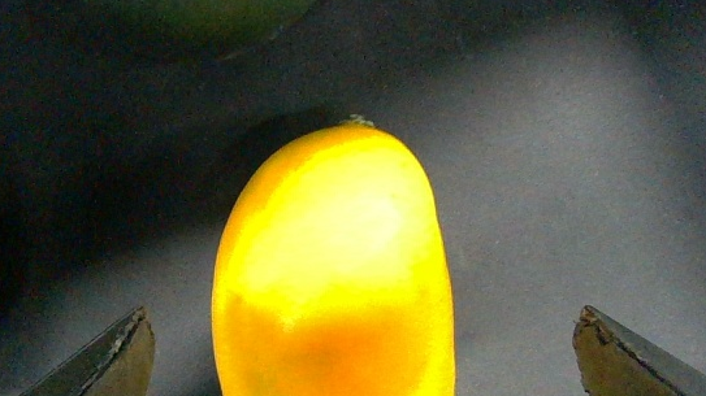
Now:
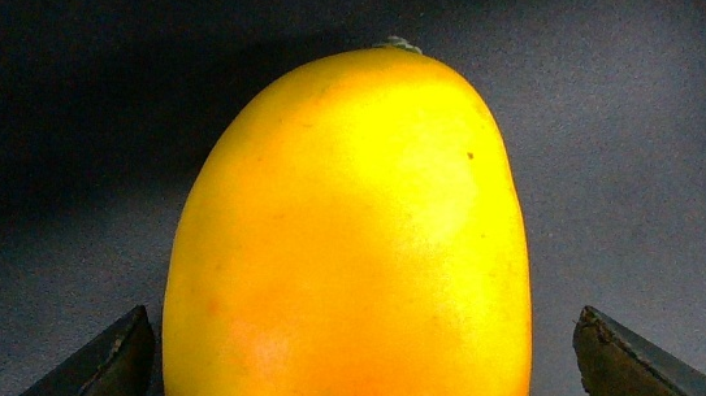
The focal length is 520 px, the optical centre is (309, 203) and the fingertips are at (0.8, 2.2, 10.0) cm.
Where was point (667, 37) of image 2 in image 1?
[582, 82]
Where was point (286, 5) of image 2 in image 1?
[286, 90]
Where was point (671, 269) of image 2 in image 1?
[600, 263]
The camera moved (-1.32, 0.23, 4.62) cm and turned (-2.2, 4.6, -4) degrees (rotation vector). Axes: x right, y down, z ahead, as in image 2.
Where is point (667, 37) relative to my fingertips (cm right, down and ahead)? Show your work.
Match in image 1: (582, 82)
Lens distortion: small
With the camera's turn undone = (582, 82) rotated by (2.2, -4.6, 4) degrees = (541, 83)
Shift in x = 541 - 667 = -126 px
Pixels from centre = 541 - 309 = 232 px
Depth = (focal length · move right - pixels from centre · move ahead) / shift = (520 · (-1.32) - 232 · 4.62) / (-126) = (-686.4 - 1071.84) / (-126) = -1758.24 / (-126) = 14.0 cm
Right of the camera ≈ 9.8 cm
Down from the camera ≈ -4.6 cm
From the fingertips = (right, down, depth) - fingertips = (9.8, -4.6, 14.0) - (0.8, 2.2, 10.0) = (9.0, -6.8, 4.0) cm
Would closing now pinch that exact spot? no
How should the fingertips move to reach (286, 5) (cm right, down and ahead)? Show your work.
Match in image 1: (286, 90)
Lens distortion: small
With the camera's turn undone = (286, 90) rotated by (2.2, -4.6, 4) degrees = (252, 65)
Shift in y = 65 - 5 = 60 px
Pixels from centre = 65 - 203 = -138 px
Depth = (focal length · move down - pixels from centre · move ahead) / shift = (520 · 0.23 - (-138) · 4.62) / 60 = (119.6 - (-637.56)) / 60 = 757.16 / 60 = 12.6 cm
Right of the camera = (x - centre x) · depth / focal length = (286 - 309) · 12.6 / 520 = -0.6 cm
Down from the camera = (y - centre y) · depth / focal length = (5 - 203) · 12.6 / 520 = -4.8 cm
From the fingertips = (right, down, depth) - fingertips = (-0.6, -4.8, 12.6) - (0.8, 2.2, 10.0) = (-1.4, -7.0, 2.6) cm
Would closing now pinch that exact spot? no
